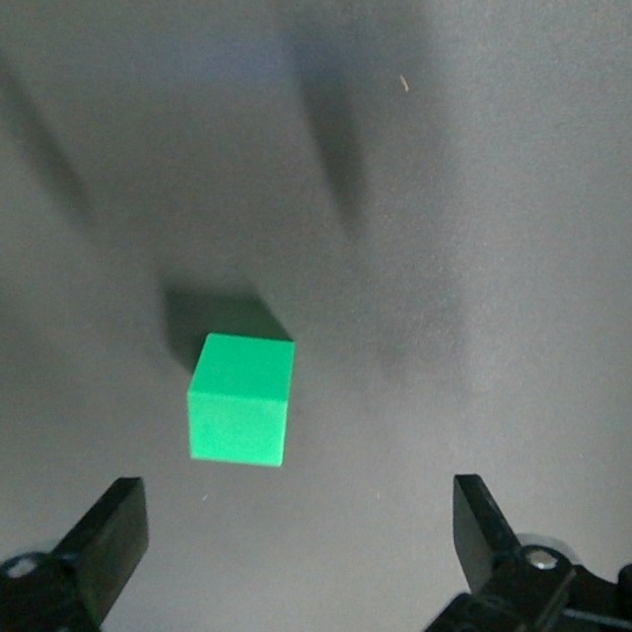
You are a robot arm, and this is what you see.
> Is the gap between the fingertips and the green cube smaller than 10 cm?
yes
